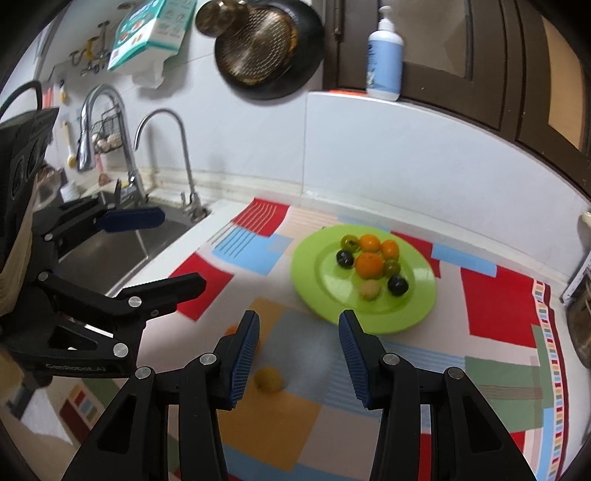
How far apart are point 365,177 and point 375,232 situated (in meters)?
0.10

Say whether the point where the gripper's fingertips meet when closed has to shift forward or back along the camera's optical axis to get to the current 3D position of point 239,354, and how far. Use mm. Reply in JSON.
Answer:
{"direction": "back", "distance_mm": 48}

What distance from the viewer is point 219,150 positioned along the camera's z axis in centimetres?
46.6

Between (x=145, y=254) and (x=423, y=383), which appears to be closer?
(x=423, y=383)

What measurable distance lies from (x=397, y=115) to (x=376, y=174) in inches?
4.50

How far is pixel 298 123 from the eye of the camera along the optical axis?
36.6 cm

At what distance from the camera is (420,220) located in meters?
0.38

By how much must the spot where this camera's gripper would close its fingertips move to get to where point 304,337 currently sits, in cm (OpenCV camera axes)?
(0.6, 5.9, 12.3)

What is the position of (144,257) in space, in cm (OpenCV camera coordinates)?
(-31.4, 0.6, 38.8)

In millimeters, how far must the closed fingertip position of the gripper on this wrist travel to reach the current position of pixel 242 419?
142

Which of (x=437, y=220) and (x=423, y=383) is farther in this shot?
(x=437, y=220)

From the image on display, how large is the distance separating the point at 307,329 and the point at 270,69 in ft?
1.30

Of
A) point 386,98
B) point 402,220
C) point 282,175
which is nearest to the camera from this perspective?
point 386,98

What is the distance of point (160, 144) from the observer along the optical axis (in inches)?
20.42

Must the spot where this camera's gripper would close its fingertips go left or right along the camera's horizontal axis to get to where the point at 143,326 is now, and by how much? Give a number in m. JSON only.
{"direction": "left", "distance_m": 0.078}

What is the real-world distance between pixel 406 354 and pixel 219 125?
54.1 centimetres

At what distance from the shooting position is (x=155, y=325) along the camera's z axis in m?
0.24

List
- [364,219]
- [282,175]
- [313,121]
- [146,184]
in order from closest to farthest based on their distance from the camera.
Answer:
[313,121], [364,219], [282,175], [146,184]

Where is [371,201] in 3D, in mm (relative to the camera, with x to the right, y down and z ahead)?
(136, -100, 405)

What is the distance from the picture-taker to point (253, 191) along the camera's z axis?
0.48 meters

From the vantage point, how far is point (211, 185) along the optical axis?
0.52 m

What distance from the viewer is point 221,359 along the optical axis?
0.252 ft

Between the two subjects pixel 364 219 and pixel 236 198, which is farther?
pixel 236 198

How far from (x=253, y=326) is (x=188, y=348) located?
18.1cm

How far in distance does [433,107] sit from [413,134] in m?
0.10

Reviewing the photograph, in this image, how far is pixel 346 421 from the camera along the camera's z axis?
0.574 feet

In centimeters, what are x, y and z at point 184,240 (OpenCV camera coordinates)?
(-21.5, -2.6, 39.0)
